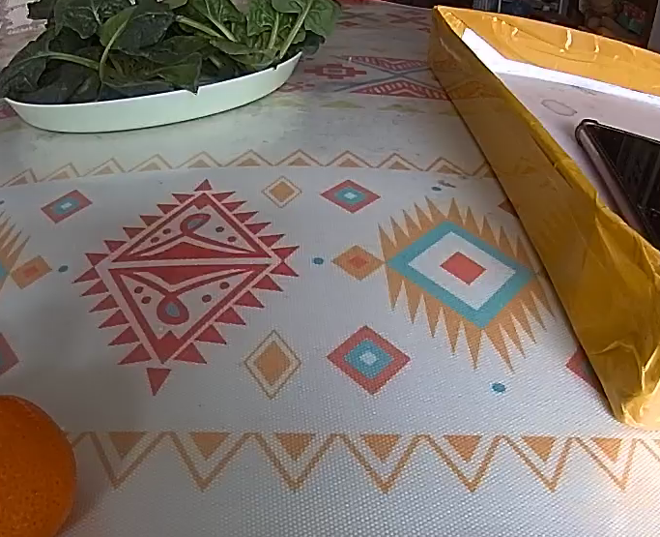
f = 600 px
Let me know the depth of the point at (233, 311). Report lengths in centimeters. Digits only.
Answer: 17.6
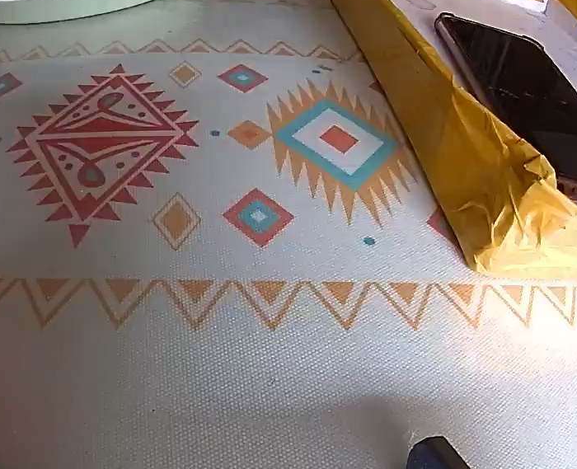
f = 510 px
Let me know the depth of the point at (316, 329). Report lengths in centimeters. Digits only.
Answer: 13.8
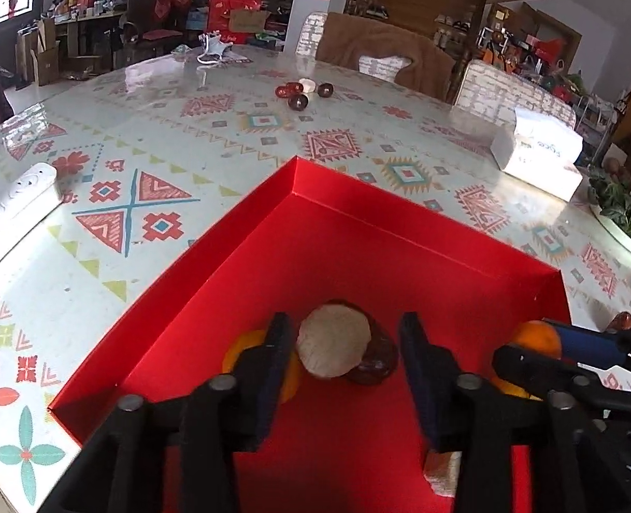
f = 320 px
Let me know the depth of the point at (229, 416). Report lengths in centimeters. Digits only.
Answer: 7.2
